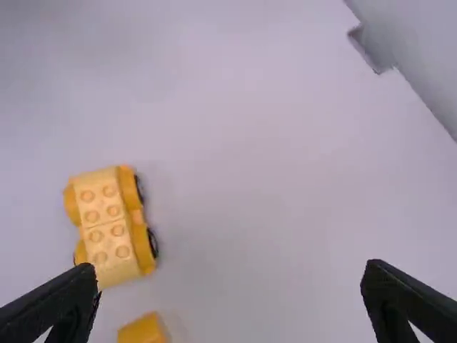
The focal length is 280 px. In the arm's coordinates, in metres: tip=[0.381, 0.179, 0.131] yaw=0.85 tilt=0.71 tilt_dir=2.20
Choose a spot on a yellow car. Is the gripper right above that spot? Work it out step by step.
Yellow car: at (103, 198)
Where the gripper would land: (199, 256)
Gap right in the picture ≈ -0.076 m
Gap up in the picture ≈ 0.046 m
Picture right, in the arm's axes = (cos(yaw), sin(yaw)) = (cos(0.85), sin(0.85)) = (0.660, 0.751)
Picture up, in the arm's axes = (-sin(yaw), cos(yaw)) = (-0.751, 0.660)
Move = gap right * picture right + gap up * picture up = -0.076 * (0.660, 0.751) + 0.046 * (-0.751, 0.660) = (-0.085, -0.027) m
Target = tip + move = (0.381, 0.179) + (-0.085, -0.027) = (0.296, 0.152) m
Length of the move = sqrt((-0.085)^2 + (-0.027)^2) = 0.089 m
Lined up (within 0.02 m)? 0.089 >= 0.02, so no
